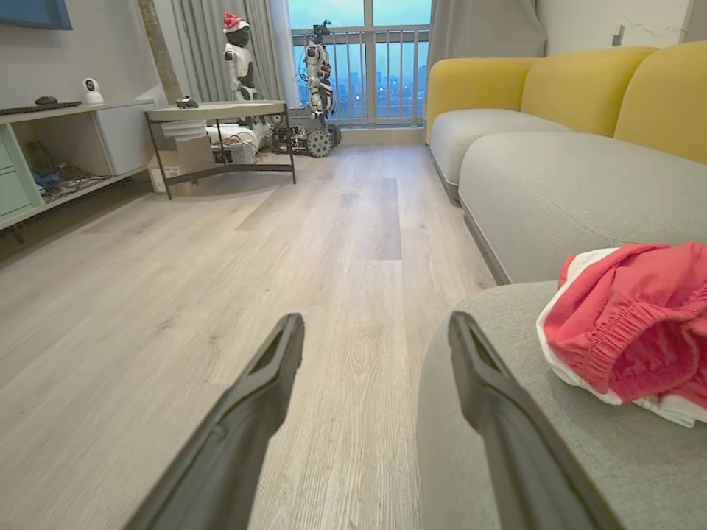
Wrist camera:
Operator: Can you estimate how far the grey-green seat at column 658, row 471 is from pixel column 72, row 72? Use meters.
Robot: ~2.96 m
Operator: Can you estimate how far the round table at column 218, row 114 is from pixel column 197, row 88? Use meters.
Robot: ~1.82 m
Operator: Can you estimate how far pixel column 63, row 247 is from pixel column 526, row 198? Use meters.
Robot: ~1.83 m
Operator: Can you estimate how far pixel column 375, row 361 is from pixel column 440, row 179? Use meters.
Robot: ~1.63 m
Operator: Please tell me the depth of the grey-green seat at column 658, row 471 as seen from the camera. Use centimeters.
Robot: ~22 cm
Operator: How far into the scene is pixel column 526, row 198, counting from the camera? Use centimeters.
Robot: ~87 cm
